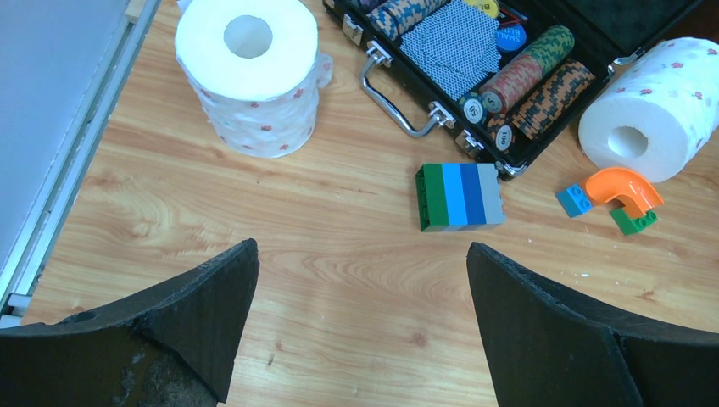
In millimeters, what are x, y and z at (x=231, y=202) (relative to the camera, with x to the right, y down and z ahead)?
(-133, -5, 360)

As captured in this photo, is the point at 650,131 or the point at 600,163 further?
the point at 600,163

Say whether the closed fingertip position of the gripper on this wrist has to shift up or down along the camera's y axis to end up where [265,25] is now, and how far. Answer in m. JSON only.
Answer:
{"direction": "up", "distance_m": 0.162}

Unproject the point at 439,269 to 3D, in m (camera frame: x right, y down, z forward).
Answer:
(0.075, 0.063, 0.372)

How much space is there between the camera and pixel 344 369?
1.097 feet

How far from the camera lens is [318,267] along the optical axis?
1.167 ft

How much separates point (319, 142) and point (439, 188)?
0.444 feet

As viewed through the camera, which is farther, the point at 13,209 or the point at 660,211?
the point at 660,211

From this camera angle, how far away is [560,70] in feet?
1.378

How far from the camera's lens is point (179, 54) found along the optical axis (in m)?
0.270

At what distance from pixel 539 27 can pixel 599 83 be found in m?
0.100

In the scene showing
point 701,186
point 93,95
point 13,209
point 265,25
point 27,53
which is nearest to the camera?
point 265,25

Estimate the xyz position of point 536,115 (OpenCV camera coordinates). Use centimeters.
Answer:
(18.3, -9.8, 39.3)

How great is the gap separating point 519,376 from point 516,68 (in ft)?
1.234

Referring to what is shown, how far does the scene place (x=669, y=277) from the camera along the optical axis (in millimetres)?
407

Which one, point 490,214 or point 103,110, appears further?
point 103,110

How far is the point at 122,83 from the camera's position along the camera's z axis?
1.286ft

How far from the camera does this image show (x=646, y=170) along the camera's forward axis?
387mm

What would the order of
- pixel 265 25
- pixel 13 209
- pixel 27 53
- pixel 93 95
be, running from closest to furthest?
pixel 265 25, pixel 27 53, pixel 13 209, pixel 93 95

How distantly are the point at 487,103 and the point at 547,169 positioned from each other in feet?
0.346

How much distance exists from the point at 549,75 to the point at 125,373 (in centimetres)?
47.9

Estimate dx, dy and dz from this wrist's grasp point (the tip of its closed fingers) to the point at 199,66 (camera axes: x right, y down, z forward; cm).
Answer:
(-12.2, -12.1, 12.0)

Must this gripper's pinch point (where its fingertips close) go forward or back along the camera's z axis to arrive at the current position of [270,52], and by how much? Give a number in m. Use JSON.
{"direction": "forward", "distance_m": 0.131}

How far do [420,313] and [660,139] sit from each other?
0.290 metres

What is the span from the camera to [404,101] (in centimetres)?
41.9

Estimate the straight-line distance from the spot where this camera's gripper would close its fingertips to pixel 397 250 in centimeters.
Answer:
22.6

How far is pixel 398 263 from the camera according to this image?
1.208ft
